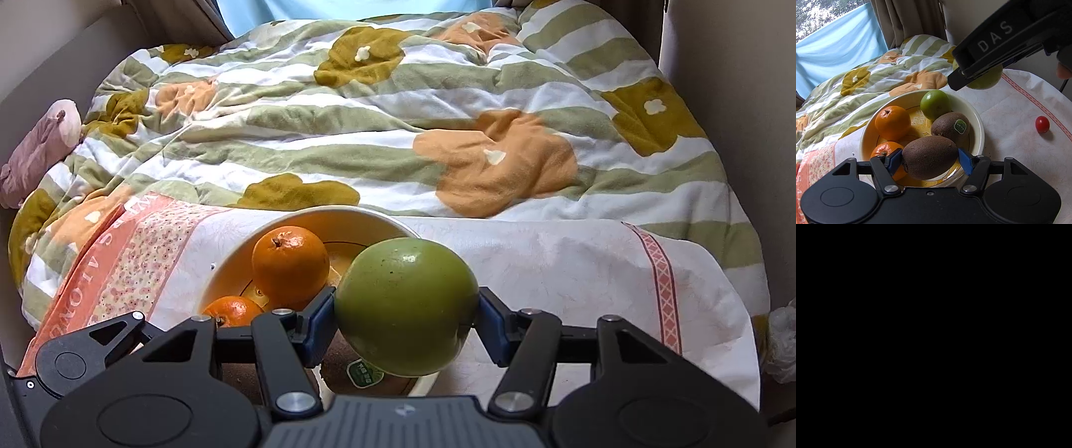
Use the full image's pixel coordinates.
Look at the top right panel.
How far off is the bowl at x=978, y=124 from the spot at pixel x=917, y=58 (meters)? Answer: around 0.685 m
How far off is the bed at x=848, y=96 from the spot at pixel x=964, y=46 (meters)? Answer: around 0.823 m
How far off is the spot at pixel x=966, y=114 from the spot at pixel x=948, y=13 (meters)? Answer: around 1.244 m
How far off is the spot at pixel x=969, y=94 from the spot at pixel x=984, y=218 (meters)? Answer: around 0.269 m
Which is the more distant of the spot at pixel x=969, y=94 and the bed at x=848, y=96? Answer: the bed at x=848, y=96
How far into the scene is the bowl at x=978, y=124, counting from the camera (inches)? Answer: around 7.4 in
